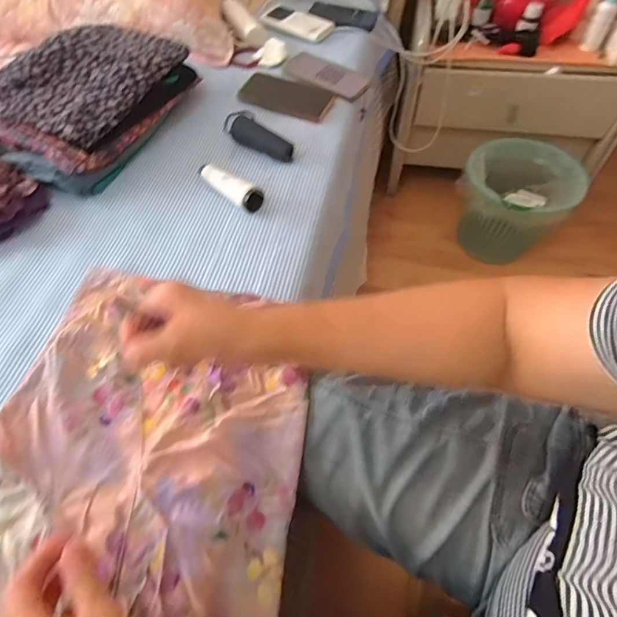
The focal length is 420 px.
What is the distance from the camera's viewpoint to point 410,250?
116.8 centimetres

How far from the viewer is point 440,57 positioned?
0.936 metres

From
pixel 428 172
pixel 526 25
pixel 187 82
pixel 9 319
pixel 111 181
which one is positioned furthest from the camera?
pixel 428 172

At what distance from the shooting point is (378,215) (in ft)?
4.111

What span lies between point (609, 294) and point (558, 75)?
2.953 ft

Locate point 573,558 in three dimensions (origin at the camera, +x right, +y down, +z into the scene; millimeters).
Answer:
(146, 137, 265)

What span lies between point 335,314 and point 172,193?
1.245ft

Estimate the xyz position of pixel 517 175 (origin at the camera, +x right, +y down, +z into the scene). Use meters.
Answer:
(0.551, -0.362, 1.135)

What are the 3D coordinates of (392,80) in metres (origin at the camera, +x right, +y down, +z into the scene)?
(0.207, -0.571, 1.007)

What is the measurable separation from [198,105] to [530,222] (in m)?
0.772

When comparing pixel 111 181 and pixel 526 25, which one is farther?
pixel 526 25

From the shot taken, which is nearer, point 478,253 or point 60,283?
point 60,283

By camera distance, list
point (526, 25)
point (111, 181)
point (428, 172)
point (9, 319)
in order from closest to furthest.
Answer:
point (9, 319) → point (111, 181) → point (526, 25) → point (428, 172)

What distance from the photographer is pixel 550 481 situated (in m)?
0.408

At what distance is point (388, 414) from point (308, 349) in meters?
0.132

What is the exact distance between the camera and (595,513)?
0.880 ft

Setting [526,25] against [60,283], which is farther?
[526,25]

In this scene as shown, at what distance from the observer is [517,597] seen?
0.372 m

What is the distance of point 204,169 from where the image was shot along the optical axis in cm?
58.9

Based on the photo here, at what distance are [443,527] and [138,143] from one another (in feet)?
2.055

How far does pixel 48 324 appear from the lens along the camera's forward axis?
0.483 m

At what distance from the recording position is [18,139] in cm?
53.0

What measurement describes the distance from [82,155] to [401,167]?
930 millimetres
